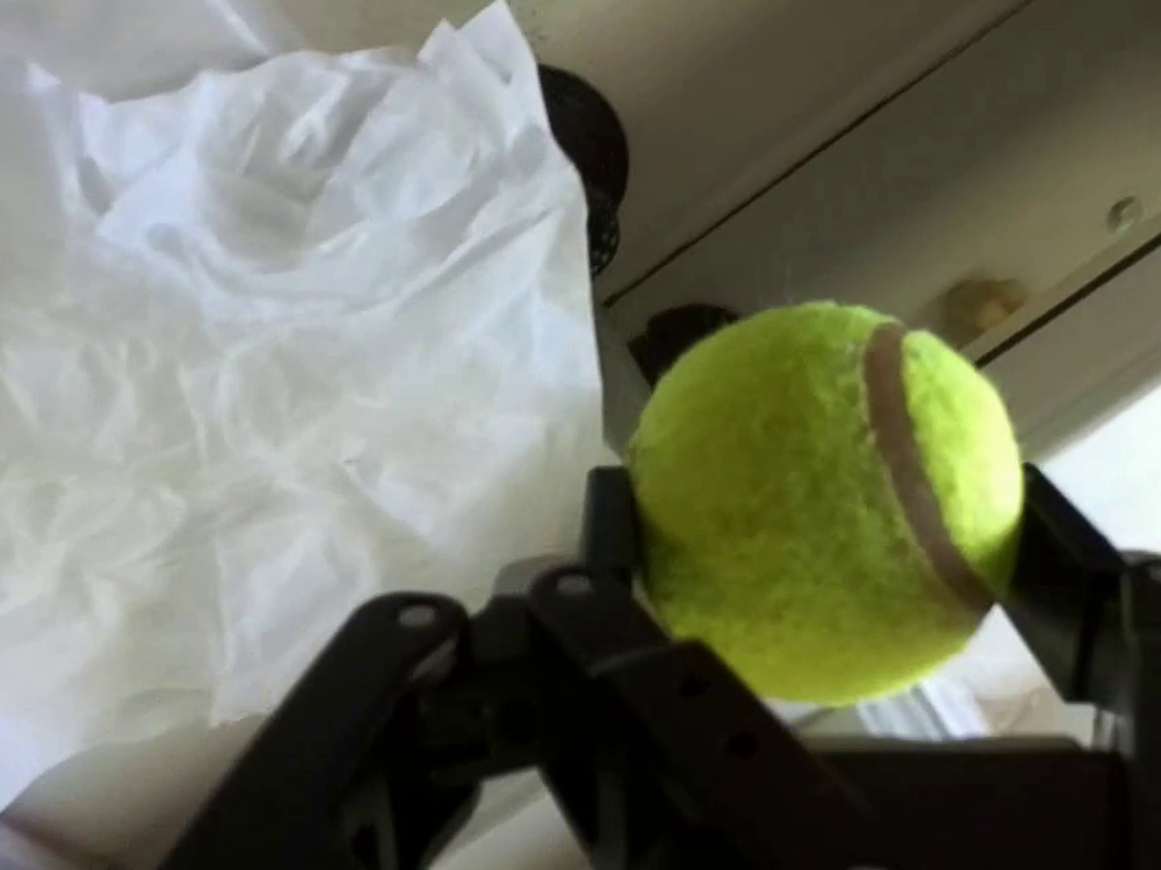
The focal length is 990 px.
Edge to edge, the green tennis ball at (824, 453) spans 6cm.
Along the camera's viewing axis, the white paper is 23cm out.
